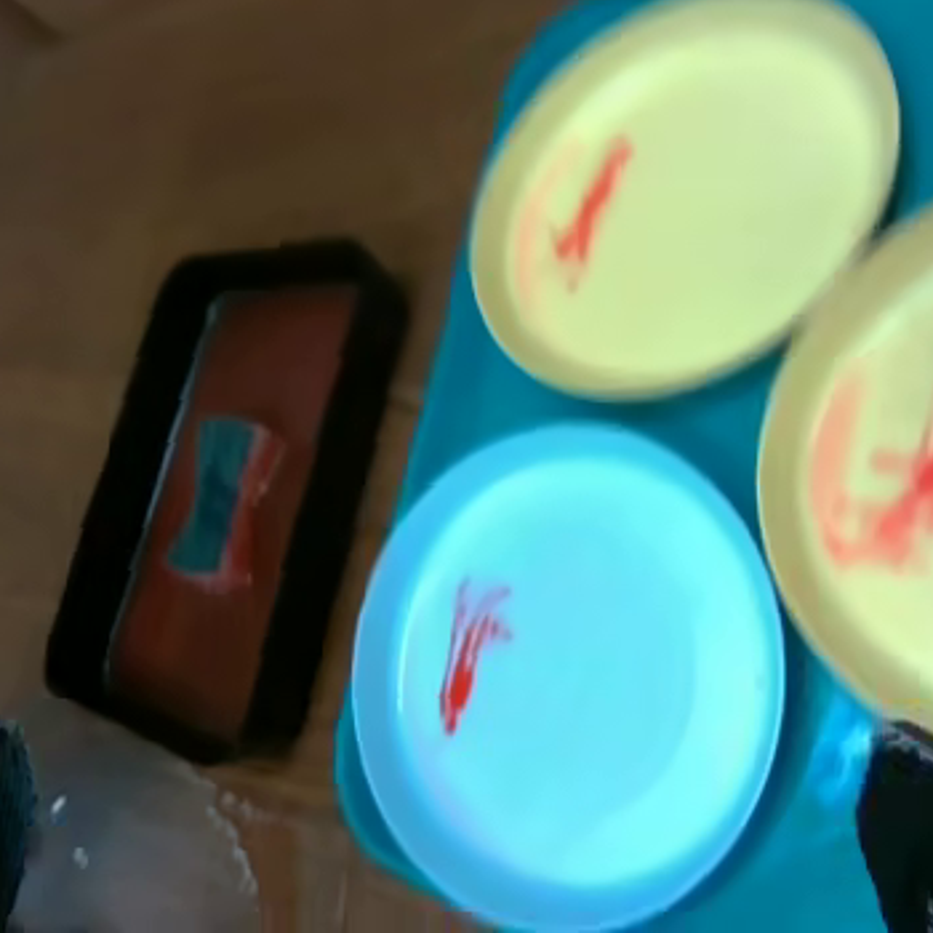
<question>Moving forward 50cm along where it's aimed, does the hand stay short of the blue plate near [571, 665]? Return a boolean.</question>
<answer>False</answer>
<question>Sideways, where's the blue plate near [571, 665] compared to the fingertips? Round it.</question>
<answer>Roughly 5cm to the right.</answer>
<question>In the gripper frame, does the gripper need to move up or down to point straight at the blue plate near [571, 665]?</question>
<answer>The gripper should go down.</answer>
